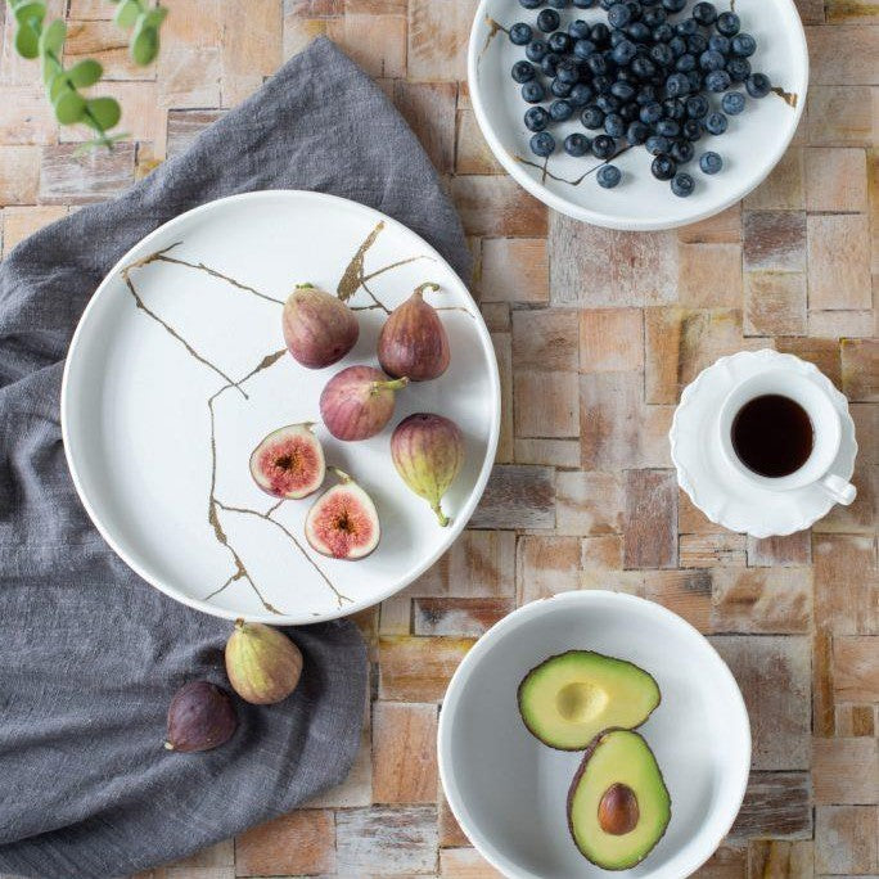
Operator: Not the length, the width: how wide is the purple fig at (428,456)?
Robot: roughly 4.4 centimetres
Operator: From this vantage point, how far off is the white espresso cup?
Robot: roughly 101.7 centimetres
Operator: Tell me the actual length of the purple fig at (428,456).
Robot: roughly 7.3 centimetres
